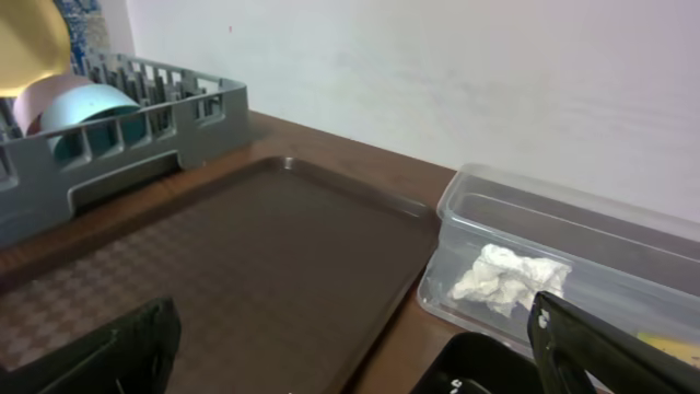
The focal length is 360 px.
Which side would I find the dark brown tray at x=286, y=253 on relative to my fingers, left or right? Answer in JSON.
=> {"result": "left"}
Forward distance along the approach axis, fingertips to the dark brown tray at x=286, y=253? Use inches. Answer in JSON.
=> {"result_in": 9.7}
